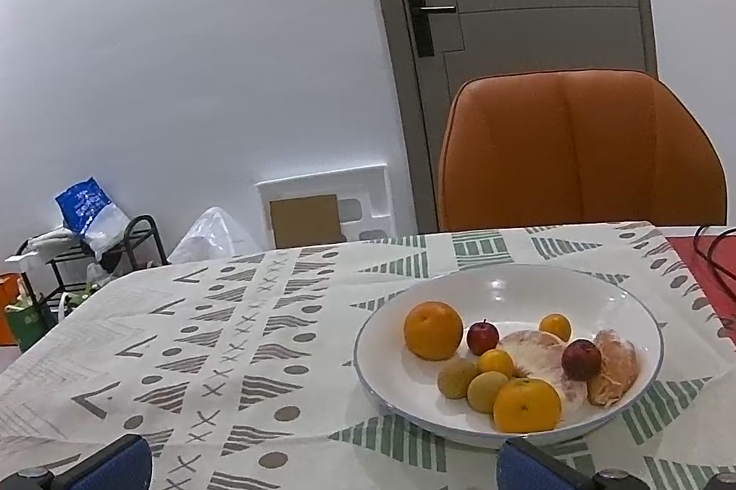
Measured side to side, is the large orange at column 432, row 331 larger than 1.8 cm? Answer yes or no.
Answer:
yes
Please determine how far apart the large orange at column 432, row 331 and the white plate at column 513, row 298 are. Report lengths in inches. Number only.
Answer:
3.4
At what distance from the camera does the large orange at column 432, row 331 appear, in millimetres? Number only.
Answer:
375
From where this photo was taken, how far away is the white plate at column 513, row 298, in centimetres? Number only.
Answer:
41.1
